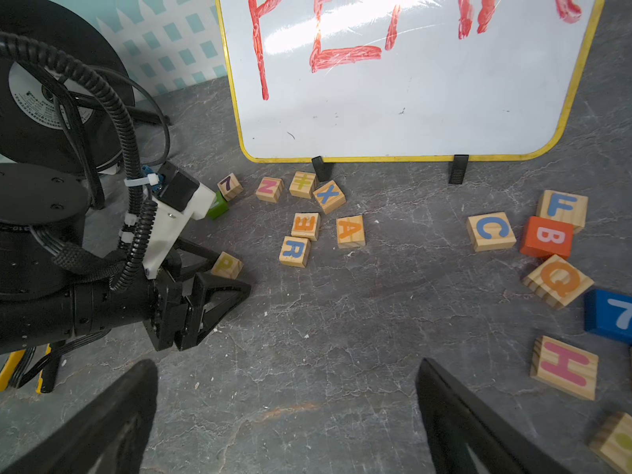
So how far away from us is the point at [275, 459] in this picture, in cm?
About 23.6cm from the camera.
Determine whether the point at [125, 410] or the point at [77, 219] is closer to the camera.
That's the point at [125, 410].
Is the point at [211, 47] nearer the camera than the point at [472, 68], or is it the reverse?
It's the point at [472, 68].
